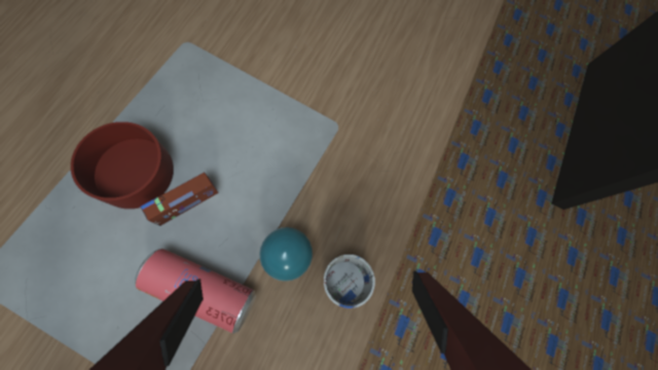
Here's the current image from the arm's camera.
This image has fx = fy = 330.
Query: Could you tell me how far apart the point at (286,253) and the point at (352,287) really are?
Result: 11.5 cm
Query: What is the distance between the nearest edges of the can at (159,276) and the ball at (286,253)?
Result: 2.5 cm
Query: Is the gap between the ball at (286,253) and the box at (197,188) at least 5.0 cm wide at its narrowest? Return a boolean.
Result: true
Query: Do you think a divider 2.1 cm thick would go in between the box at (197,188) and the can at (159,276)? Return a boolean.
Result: true
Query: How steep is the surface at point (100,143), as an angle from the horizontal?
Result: 89 deg
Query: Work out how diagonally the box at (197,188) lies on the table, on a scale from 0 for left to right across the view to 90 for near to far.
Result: 34 deg
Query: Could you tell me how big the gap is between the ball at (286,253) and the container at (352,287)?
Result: 2.1 cm
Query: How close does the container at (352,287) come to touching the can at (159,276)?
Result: 8.4 cm
